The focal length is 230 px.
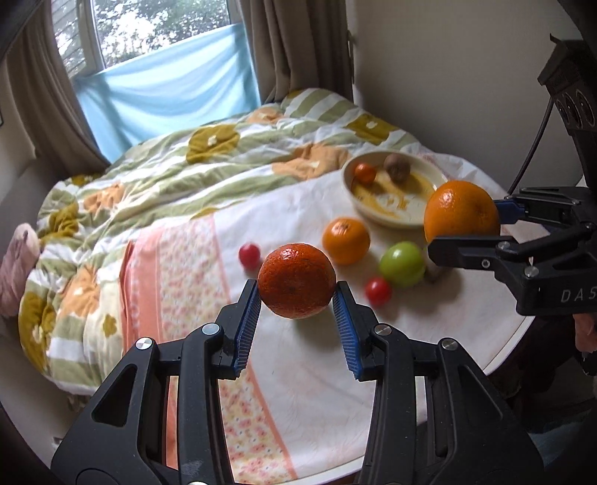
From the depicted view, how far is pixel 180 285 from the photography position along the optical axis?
0.29 meters

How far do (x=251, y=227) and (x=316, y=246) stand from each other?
0.11 meters

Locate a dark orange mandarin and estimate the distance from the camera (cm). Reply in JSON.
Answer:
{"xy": [297, 285], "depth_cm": 10.2}

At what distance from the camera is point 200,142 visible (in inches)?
35.33

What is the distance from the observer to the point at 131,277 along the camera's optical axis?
0.968 feet

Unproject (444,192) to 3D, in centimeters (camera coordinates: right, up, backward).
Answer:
(9.2, 2.2, -12.1)

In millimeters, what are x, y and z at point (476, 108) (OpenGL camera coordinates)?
(707, 475, -604)

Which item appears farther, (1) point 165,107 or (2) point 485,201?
(1) point 165,107

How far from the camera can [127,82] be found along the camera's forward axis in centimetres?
89.3

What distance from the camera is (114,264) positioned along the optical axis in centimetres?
57.1

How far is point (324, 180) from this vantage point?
417 millimetres

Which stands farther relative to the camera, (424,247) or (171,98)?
(171,98)

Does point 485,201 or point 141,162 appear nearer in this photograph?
point 485,201

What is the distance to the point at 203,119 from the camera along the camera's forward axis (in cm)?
128.2

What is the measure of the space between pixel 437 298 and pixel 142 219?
33.86 inches

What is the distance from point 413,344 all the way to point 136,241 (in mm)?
458

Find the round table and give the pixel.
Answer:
[500,358]

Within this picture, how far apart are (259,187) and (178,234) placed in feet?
1.23

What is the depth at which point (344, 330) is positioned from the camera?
0.09m

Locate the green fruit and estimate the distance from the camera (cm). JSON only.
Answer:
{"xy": [402, 263], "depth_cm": 23.4}
